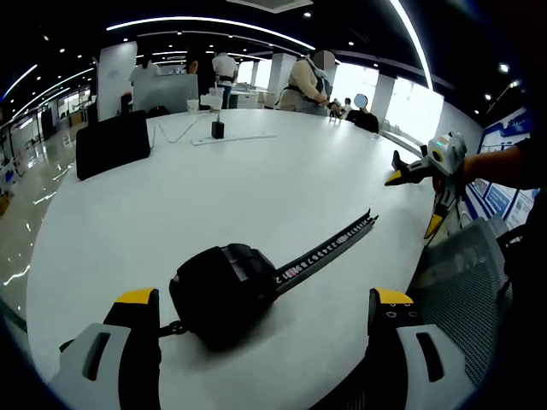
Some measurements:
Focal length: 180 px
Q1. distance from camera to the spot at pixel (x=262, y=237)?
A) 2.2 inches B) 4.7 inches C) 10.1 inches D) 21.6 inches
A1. C

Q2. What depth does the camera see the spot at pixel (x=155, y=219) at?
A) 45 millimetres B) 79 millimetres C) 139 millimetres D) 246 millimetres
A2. D

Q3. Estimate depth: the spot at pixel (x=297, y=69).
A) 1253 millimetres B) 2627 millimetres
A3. A

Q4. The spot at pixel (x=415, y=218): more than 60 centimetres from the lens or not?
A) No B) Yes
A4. A

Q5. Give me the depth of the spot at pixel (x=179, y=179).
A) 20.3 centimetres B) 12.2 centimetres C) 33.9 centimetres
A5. C

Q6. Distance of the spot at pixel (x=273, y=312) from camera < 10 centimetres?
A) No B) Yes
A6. A

